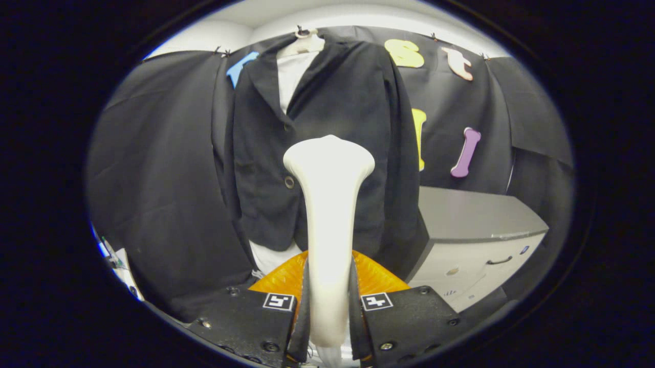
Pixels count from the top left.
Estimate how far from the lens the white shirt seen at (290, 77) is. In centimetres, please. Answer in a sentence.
The distance between the lens and the white shirt seen at (290, 77) is 27.3 centimetres.

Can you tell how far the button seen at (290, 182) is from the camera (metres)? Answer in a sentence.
Looking through the camera, the button seen at (290, 182) is about 0.306 metres away.

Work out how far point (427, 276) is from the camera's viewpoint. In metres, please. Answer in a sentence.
Relative to the camera, point (427, 276) sits at a depth of 0.273 metres.

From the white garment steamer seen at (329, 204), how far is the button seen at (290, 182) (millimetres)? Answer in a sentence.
Measured point to point, the white garment steamer seen at (329, 204) and the button seen at (290, 182) are 195 millimetres apart.

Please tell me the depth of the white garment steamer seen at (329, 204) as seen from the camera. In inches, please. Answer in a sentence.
From the viewpoint of this photo, the white garment steamer seen at (329, 204) is 5.0 inches away.

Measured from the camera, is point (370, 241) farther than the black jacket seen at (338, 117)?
yep

